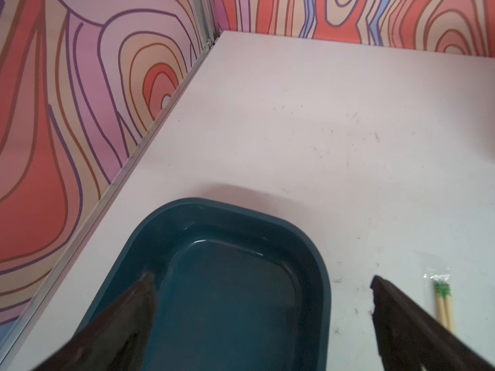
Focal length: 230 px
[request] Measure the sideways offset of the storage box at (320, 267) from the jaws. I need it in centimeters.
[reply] My estimate is 4.3 centimeters right.
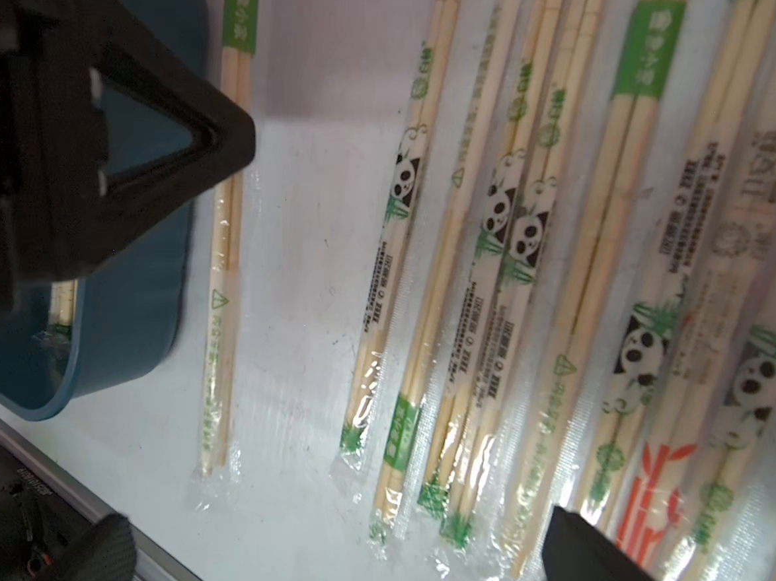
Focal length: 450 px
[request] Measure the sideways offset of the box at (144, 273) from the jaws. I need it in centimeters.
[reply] My estimate is 10.4 centimeters left.
